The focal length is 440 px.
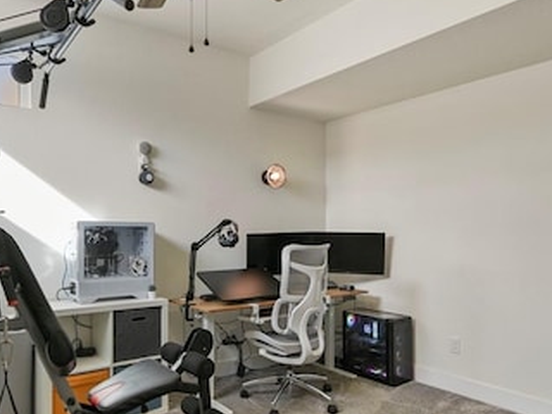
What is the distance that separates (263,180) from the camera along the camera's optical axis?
14.3 ft

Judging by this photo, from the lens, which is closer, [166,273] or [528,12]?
[528,12]

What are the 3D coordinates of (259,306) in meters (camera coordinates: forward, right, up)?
(3.43, -0.14, -0.79)

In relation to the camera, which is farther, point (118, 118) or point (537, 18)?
point (118, 118)

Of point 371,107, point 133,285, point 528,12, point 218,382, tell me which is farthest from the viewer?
point 371,107

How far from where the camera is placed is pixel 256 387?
3.59m

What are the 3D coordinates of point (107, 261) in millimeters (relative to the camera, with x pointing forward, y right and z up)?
(3158, -1244, -406)

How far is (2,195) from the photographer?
2.94 metres

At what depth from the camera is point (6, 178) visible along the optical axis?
296 centimetres

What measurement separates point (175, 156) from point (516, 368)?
3.14m

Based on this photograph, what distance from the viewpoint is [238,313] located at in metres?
3.57

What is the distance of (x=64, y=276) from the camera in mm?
3139

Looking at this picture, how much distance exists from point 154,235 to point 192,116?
1127 millimetres

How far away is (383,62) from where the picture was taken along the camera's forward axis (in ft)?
10.6

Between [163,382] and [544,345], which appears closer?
[163,382]

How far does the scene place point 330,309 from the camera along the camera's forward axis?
4.00m

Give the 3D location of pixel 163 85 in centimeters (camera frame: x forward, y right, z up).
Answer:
(375, -97, 101)

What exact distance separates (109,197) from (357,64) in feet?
6.91

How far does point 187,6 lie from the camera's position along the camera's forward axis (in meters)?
3.29

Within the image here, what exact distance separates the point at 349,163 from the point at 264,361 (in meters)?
2.17

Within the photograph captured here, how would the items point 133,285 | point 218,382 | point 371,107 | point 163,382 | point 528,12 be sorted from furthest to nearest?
1. point 371,107
2. point 218,382
3. point 133,285
4. point 528,12
5. point 163,382

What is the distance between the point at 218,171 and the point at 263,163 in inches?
21.0

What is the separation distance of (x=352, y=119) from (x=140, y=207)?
2357 mm
